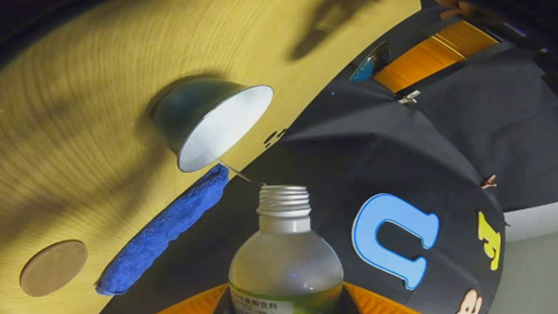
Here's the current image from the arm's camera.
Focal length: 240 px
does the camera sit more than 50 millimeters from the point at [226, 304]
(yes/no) yes
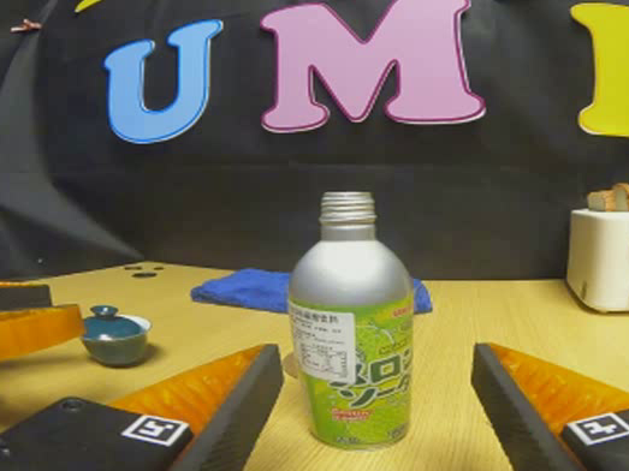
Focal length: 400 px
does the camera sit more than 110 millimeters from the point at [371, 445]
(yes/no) yes
